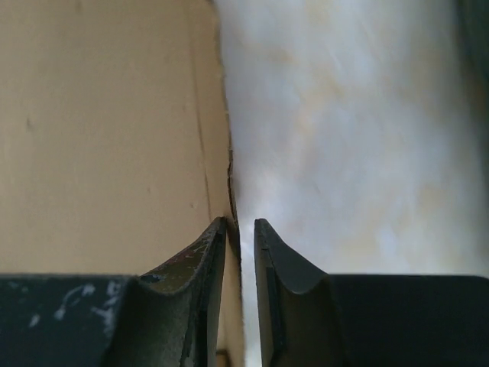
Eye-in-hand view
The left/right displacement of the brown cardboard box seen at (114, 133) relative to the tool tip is 6.7 cm to the left.
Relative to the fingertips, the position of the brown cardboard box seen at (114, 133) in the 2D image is higher.
